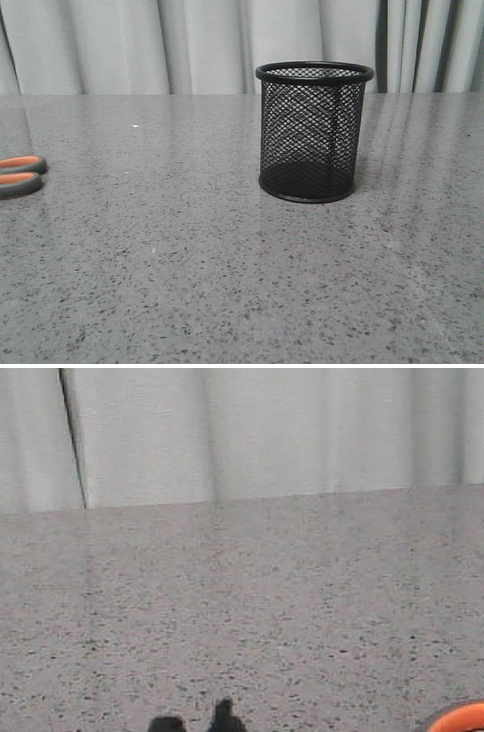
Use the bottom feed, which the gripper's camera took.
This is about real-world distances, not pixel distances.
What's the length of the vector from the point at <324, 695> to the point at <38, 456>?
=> 0.351 m.
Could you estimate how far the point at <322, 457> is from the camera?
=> 0.608 m.
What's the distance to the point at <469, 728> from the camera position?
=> 0.299 m.
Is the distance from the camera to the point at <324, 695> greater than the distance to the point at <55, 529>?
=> No.
